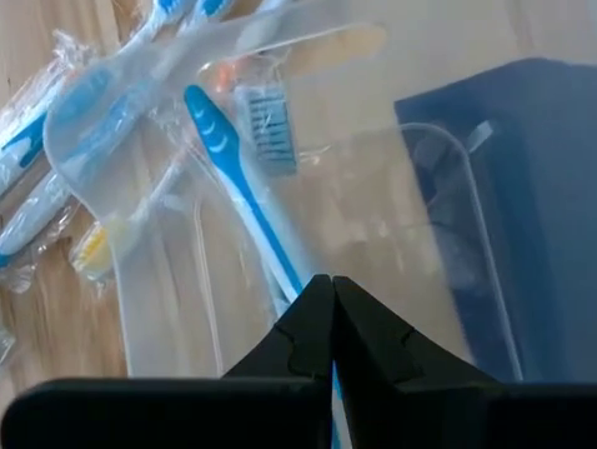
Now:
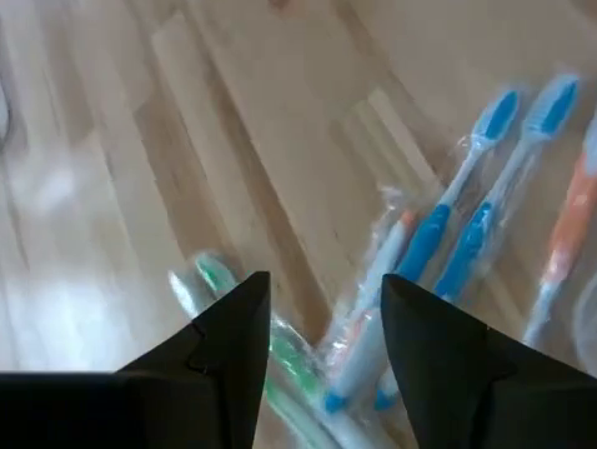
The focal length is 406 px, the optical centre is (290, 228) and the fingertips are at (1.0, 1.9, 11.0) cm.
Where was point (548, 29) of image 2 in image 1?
out of view
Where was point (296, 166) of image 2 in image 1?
out of view
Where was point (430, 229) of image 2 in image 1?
[87, 90]
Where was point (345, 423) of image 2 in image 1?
out of view
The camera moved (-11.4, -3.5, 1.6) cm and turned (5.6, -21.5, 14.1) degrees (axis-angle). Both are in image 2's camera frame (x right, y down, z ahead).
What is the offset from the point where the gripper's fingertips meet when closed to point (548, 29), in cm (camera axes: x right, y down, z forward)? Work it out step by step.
Match in image 1: out of view, so can't triangulate
Depth by eye ≈ 19.9 cm
Right of the camera ≈ 12.9 cm
Down from the camera ≈ -9.9 cm
Offset = (right, down, depth) − fingertips = (12.9, -9.9, 19.9) − (1.0, 1.9, 11.0) = (11.9, -11.8, 8.9) cm
Would closing now pinch that exact spot? no
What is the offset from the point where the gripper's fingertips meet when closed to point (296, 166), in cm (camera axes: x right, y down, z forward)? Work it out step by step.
Match in image 1: out of view, so can't triangulate
Depth by eye ≈ 25.9 cm
Right of the camera = (x − centre x) × depth / focal length = (296 − 290) × 25.9 / 406 = 0.4 cm
Down from the camera = (y − centre y) × depth / focal length = (166 − 228) × 25.9 / 406 = -4.0 cm
Offset = (right, down, depth) − fingertips = (0.4, -4.0, 25.9) − (1.0, 1.9, 11.0) = (-0.6, -5.9, 14.9) cm
Would closing now pinch that exact spot? no
